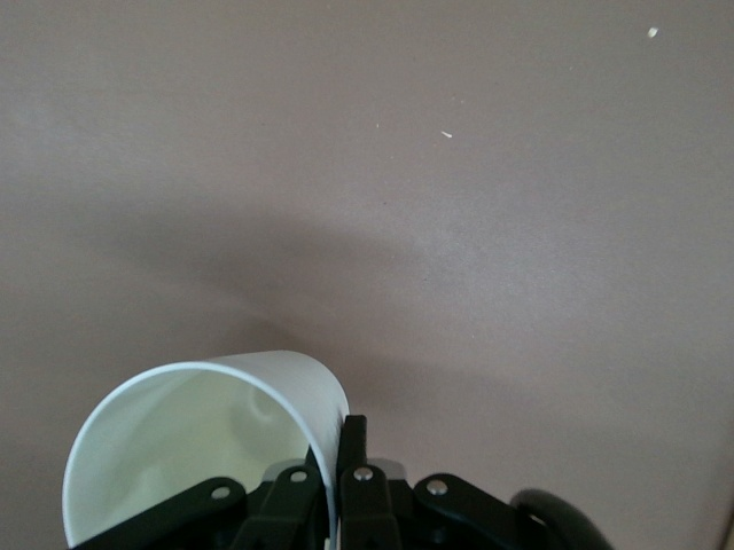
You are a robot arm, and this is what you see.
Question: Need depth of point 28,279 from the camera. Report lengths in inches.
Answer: 10.1

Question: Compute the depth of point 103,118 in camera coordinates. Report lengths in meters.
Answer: 0.252

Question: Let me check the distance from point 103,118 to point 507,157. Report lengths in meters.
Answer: 0.231

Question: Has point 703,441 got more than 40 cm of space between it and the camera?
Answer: no

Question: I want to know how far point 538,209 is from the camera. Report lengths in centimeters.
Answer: 25.0

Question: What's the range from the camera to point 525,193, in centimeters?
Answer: 25.0

